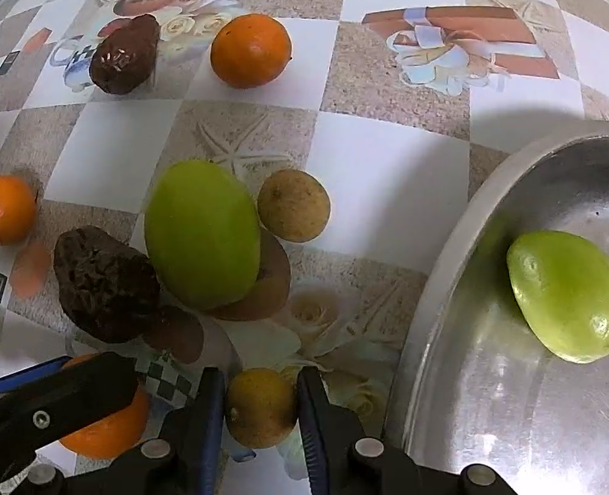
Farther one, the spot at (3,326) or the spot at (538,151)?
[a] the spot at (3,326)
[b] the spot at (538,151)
a
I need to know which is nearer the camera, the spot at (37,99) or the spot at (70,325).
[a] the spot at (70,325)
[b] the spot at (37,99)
a
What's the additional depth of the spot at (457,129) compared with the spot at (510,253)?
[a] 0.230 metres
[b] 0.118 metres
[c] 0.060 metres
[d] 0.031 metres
d
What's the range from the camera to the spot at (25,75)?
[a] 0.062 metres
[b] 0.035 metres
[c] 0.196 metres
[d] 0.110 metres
c
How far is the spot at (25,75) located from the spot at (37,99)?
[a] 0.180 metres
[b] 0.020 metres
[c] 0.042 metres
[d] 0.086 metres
c
